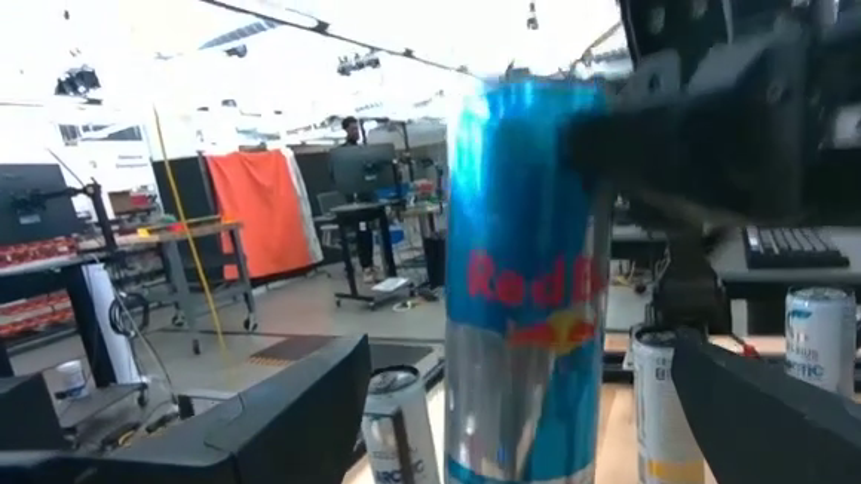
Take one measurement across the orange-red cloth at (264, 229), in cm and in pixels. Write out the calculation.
Actual size ~ 130.3 cm
Endpoints: (245, 153), (276, 272)
Size in pixels = sqrt((276 - 245)**2 + (272 - 153)**2) = 123 px
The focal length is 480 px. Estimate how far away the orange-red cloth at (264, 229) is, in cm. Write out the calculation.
Distance = focal length * actual size / size in pixels = 480 * 130.3 / 123 = 508.5 cm
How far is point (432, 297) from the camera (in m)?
4.55
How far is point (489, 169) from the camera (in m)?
0.14
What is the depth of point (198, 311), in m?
4.37
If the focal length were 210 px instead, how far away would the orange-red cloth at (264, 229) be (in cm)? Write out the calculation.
Distance = focal length * actual size / size in pixels = 210 * 130.3 / 123 = 222.5 cm
